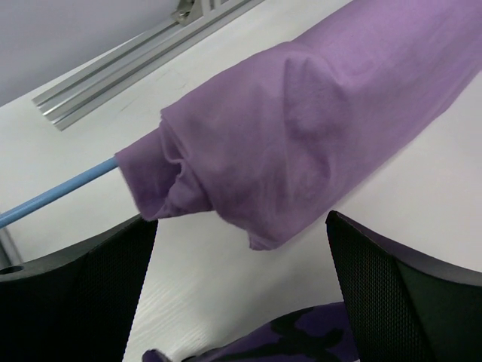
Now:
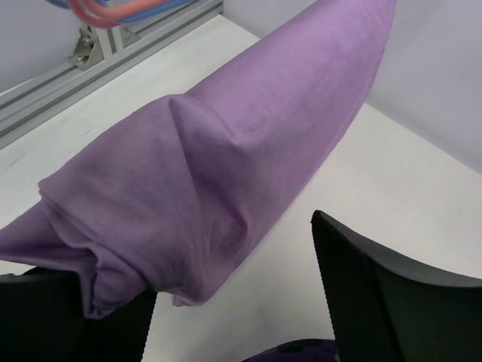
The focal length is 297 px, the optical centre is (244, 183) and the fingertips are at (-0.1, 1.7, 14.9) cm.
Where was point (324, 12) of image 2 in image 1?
out of view
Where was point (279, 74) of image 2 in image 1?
[392, 18]
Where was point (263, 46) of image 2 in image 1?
out of view
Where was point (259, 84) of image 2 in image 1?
[370, 28]
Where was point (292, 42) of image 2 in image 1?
out of view
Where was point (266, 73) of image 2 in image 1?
[378, 17]
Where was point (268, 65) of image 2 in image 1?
[382, 12]
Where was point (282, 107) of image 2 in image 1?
[390, 53]
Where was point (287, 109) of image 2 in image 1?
[395, 56]
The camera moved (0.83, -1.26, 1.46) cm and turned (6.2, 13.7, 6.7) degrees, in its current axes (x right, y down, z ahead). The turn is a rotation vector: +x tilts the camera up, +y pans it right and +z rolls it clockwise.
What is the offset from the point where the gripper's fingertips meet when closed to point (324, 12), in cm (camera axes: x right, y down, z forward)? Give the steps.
Match in image 1: out of view, so can't triangulate
Depth ≈ 17.4 cm
Right of the camera = (x − centre x) × depth / focal length = (324 − 244) × 17.4 / 297 = 4.7 cm
Down from the camera = (y − centre y) × depth / focal length = (12 − 183) × 17.4 / 297 = -10.0 cm
Offset = (right, down, depth) − fingertips = (4.7, -10.0, 17.4) − (-0.1, 1.7, 14.9) = (4.8, -11.7, 2.5) cm
Would the fingertips close on that exact spot? no
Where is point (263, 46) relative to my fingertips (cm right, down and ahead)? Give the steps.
Match in image 1: out of view, so can't triangulate
Depth ≈ 15.0 cm
Right of the camera = (x − centre x) × depth / focal length = (263 − 244) × 15.0 / 297 = 1.0 cm
Down from the camera = (y − centre y) × depth / focal length = (46 − 183) × 15.0 / 297 = -6.9 cm
Offset = (right, down, depth) − fingertips = (1.0, -6.9, 15.0) − (-0.1, 1.7, 14.9) = (1.1, -8.6, 0.1) cm
Would the fingertips close on that exact spot? no
